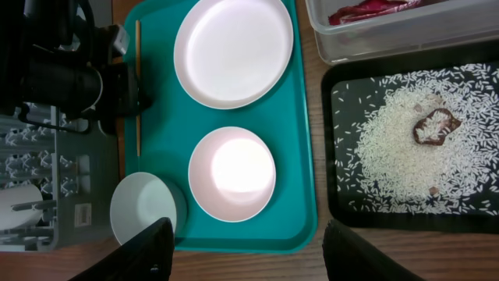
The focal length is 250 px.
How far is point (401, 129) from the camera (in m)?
0.30
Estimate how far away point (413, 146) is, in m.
0.29
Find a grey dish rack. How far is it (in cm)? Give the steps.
Location: (63, 161)
Opposite edges: (59, 131), (59, 247)
Apparent size = 247 - 131 = 116 px
Physical size: about 16.2 cm
Depth = focal length * physical size / apparent size = 250 * 16.2 / 116 = 34.9 cm
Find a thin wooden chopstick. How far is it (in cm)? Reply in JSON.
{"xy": [137, 22], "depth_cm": 44.8}
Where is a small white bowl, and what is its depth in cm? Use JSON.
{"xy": [231, 164], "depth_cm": 35.7}
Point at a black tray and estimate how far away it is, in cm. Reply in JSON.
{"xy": [451, 57], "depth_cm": 28.4}
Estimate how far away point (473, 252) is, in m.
0.27
